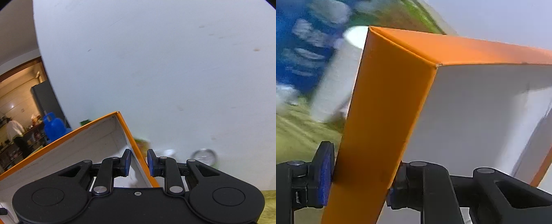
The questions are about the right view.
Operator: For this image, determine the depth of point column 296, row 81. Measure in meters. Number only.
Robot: 0.432
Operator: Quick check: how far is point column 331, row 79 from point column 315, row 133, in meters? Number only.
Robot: 0.092
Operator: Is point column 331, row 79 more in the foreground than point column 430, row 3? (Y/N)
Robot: Y
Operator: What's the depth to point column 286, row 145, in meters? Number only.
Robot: 0.407
